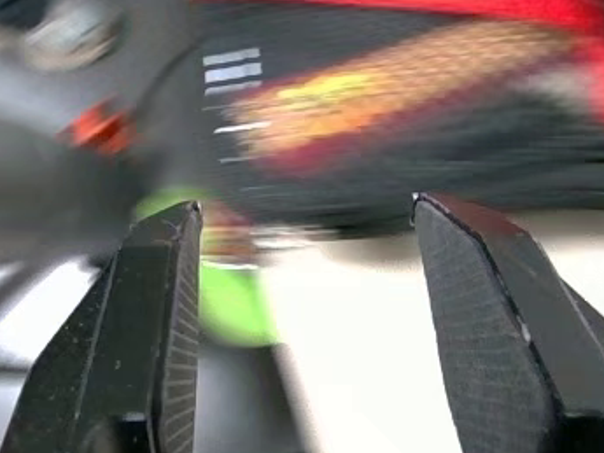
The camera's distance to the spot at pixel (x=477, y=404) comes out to 0.083 metres.
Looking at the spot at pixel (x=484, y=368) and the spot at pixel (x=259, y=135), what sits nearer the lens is the spot at pixel (x=484, y=368).
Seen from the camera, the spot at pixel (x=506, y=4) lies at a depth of 0.205 metres.
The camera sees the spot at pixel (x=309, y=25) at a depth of 0.211 metres.
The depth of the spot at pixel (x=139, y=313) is 0.071 metres.
